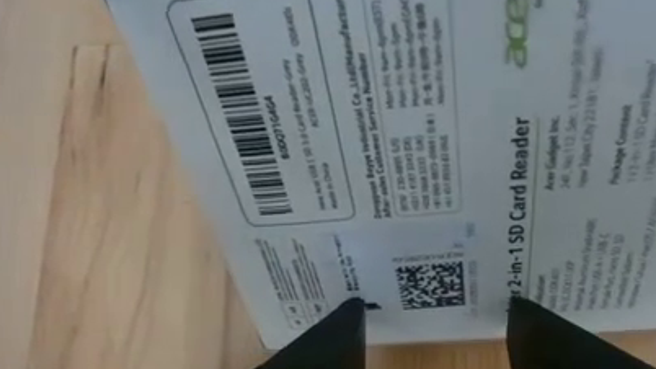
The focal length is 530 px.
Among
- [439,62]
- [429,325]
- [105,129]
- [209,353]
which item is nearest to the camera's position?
[439,62]

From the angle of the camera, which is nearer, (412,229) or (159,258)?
(412,229)

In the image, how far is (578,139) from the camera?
3.13 inches

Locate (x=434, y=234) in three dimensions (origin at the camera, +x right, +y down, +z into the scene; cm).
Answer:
(1.9, 0.9, 9.4)

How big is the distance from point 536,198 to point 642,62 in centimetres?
2.6

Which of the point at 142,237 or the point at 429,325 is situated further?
the point at 142,237

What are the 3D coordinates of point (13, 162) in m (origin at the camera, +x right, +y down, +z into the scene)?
(-0.086, -0.005, 0.158)

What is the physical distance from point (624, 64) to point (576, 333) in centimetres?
4.2

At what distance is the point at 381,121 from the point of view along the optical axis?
0.082 m

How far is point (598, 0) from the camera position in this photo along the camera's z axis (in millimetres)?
68

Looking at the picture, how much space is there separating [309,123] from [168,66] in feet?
0.072

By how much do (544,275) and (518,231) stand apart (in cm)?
1.2

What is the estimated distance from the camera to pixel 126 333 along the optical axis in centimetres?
13.6

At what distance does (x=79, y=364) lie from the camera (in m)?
0.137

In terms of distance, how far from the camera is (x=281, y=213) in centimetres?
9.5

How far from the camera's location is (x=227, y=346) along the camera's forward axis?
0.129 meters

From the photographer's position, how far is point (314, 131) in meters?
0.085

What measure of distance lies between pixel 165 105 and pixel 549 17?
58 mm

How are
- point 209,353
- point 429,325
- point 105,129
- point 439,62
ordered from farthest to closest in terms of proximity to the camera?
point 105,129 → point 209,353 → point 429,325 → point 439,62

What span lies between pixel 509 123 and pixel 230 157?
45 millimetres

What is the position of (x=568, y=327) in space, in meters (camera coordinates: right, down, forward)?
(0.040, 0.024, 0.083)

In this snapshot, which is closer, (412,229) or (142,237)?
(412,229)

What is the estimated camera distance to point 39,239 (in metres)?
0.149
